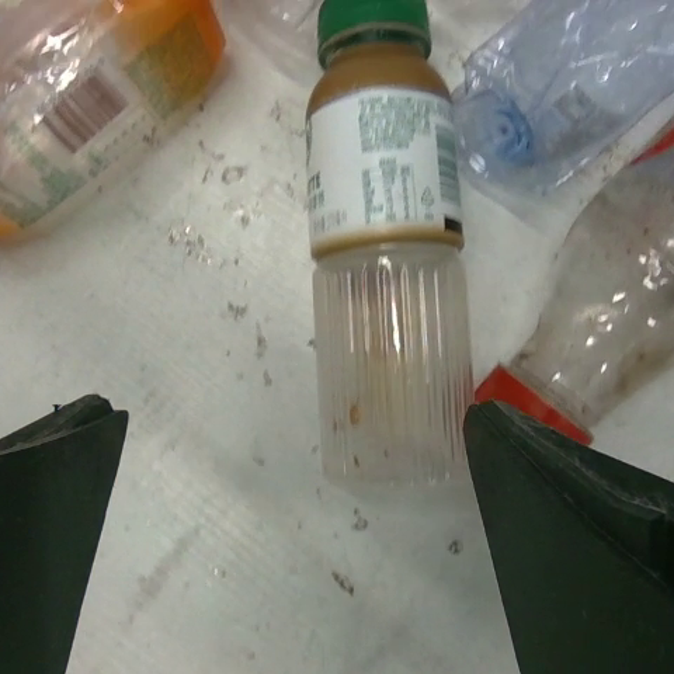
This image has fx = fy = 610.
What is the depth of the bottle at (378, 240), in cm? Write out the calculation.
Real span ≈ 5.0 cm
Edges: (310, 245), (462, 236)
Span in the image = √((462 − 310)² + (245 − 236)²) = 152 px
Distance from the camera = focal length × real span / span in the image = 610 × 5.0 / 152 = 20.1 cm
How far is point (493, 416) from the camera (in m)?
0.13
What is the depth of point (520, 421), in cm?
12.3
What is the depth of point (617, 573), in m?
0.08
